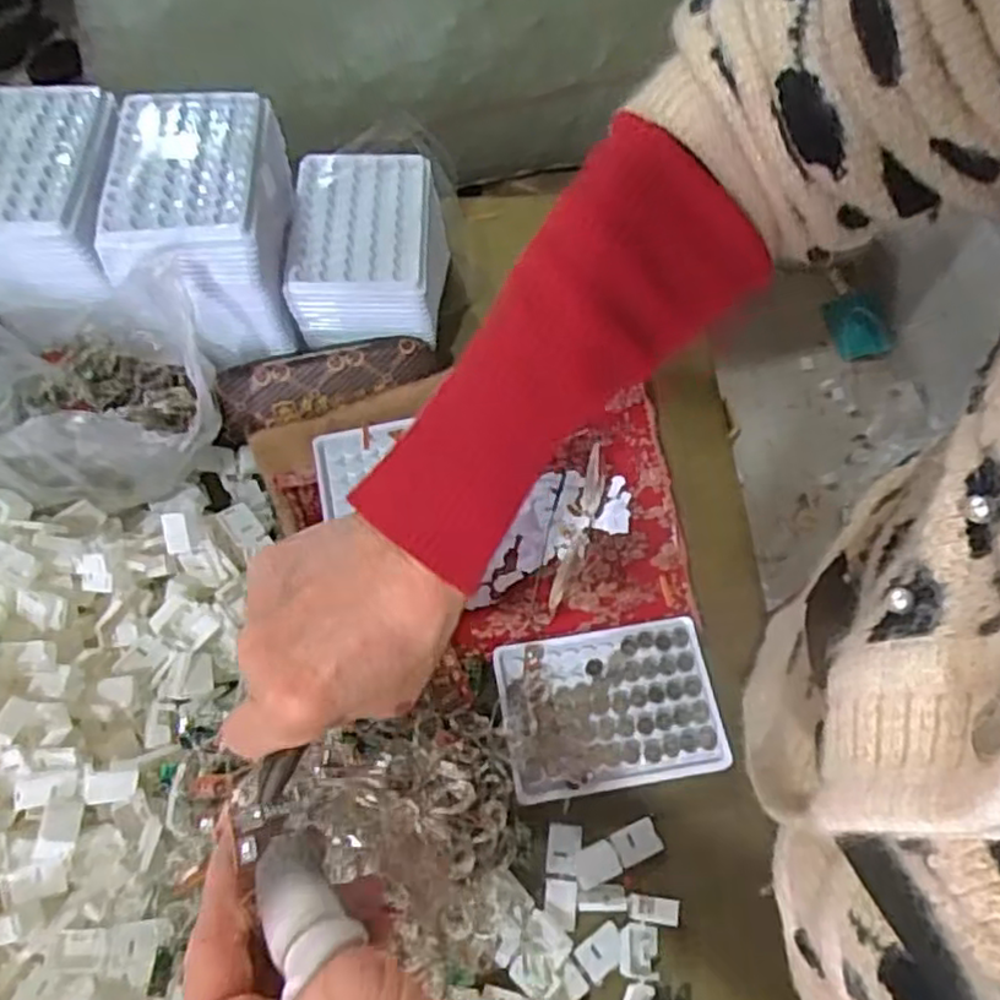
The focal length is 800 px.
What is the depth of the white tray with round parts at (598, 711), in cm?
48.4
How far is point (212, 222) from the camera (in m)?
0.475
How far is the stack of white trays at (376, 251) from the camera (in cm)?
55.6
